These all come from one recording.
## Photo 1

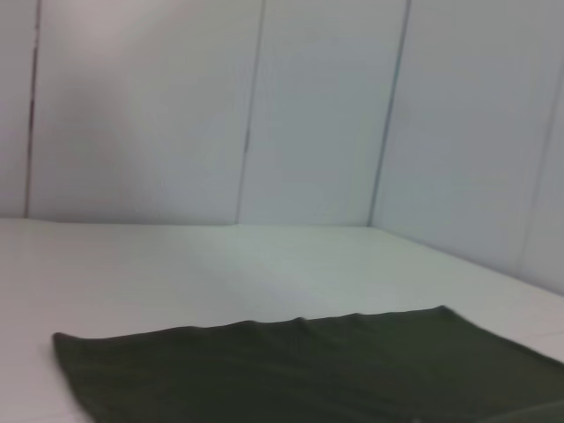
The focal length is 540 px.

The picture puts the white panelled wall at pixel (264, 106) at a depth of 104.3cm.
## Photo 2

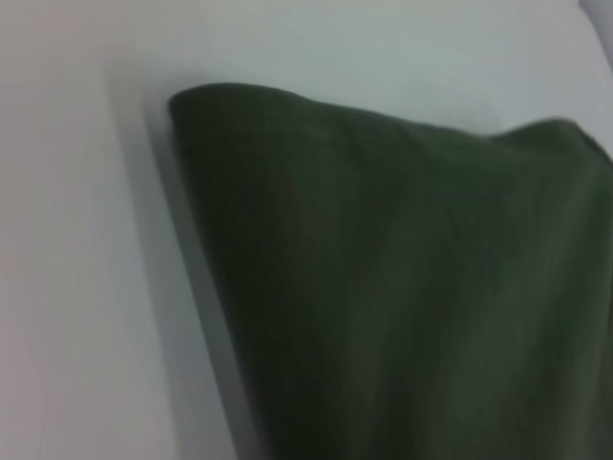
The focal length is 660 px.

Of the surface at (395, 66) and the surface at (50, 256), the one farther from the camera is the surface at (395, 66).
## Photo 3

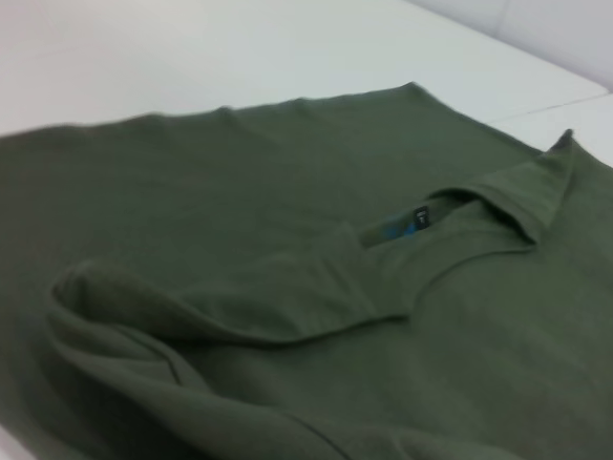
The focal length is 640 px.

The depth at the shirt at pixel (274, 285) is 35.5cm.
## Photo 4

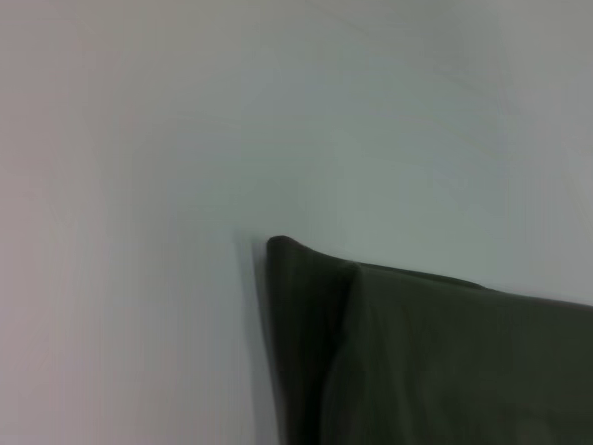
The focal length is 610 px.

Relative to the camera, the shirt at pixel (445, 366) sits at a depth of 27.9cm.
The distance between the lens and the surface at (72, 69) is 24.3cm.
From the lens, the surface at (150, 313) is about 20.8cm away.
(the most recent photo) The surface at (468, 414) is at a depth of 27.3cm.
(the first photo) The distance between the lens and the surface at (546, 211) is 96.7cm.
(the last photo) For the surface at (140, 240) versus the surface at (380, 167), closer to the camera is the surface at (140, 240).
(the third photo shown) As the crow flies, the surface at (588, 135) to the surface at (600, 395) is 42.0cm.
